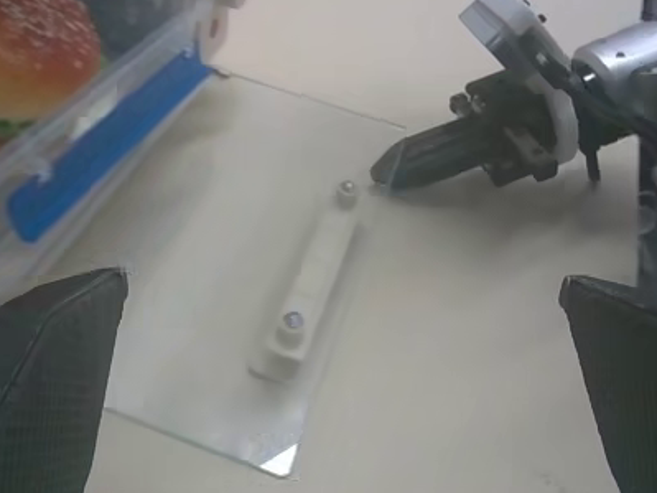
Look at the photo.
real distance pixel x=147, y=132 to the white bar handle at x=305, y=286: 11 centimeters
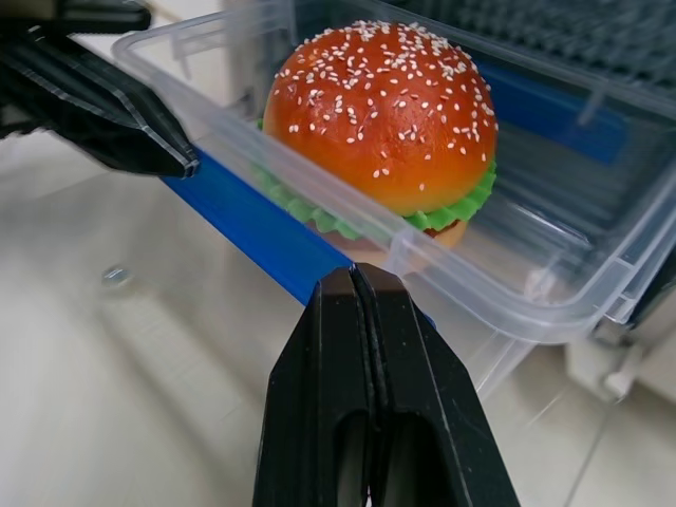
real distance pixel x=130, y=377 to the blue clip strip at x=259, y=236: 9 centimeters
